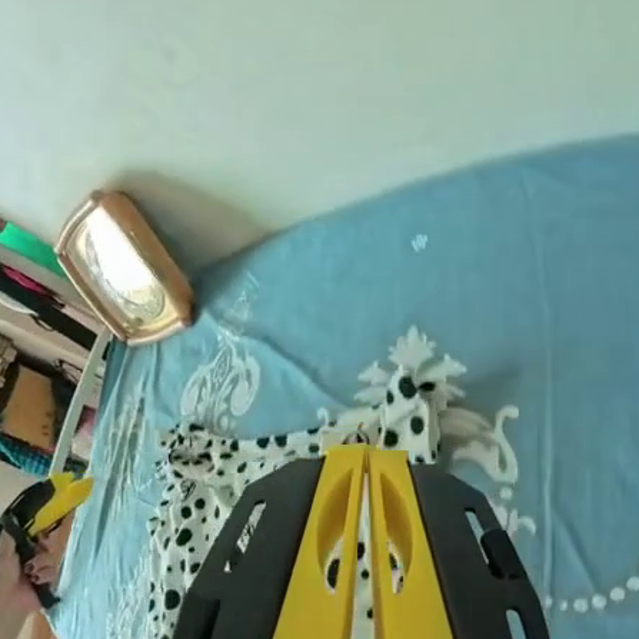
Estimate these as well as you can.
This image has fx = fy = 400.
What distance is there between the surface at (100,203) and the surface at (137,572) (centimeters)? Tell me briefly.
Around 73.5 cm.

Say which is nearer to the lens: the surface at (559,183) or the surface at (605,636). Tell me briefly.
I'd say the surface at (605,636).

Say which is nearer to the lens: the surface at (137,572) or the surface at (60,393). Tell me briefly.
Closer: the surface at (137,572)

